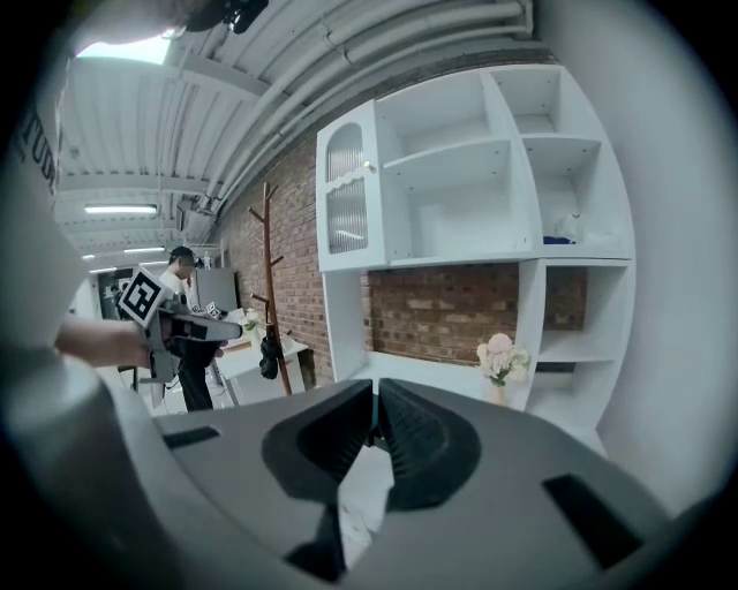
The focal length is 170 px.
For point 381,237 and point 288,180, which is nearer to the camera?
point 381,237

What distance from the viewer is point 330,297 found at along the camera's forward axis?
2.301 feet

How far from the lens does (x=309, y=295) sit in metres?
1.22

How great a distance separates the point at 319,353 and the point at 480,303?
111.2 cm

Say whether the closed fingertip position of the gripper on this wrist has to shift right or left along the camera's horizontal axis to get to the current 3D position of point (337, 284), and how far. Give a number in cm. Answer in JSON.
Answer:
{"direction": "left", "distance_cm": 15.2}

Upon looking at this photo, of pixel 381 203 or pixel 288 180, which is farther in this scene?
pixel 288 180

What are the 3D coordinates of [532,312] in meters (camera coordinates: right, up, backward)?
(0.425, -0.051, -0.375)

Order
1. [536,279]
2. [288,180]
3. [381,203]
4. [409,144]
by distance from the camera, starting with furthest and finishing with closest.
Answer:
[288,180] > [409,144] > [381,203] > [536,279]

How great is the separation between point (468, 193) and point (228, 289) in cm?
265.6

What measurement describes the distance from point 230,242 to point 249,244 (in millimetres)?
872

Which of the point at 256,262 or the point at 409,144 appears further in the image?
the point at 256,262

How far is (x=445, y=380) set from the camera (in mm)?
660

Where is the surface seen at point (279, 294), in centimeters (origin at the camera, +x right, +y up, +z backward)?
(-84.7, -0.4, -144.6)

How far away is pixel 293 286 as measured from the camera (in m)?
1.32

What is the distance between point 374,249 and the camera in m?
0.52

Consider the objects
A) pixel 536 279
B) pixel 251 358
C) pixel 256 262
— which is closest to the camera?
pixel 536 279

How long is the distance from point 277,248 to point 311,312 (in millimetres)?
689

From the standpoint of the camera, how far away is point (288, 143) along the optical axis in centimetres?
121.5

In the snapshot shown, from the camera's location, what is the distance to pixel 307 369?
137.7 cm

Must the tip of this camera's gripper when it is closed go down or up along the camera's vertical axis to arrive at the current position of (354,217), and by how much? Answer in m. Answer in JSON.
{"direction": "up", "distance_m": 0.312}

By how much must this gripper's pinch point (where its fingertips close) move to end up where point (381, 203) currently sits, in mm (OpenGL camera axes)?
(27, 327, -386)

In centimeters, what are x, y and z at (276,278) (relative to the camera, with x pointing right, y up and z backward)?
(-88.6, 14.2, -144.8)

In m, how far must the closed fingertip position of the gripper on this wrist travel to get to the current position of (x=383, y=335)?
0.85

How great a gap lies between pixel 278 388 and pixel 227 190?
7.804ft

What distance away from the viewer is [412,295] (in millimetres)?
821

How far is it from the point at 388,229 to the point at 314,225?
797 millimetres

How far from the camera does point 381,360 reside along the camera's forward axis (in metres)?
0.87
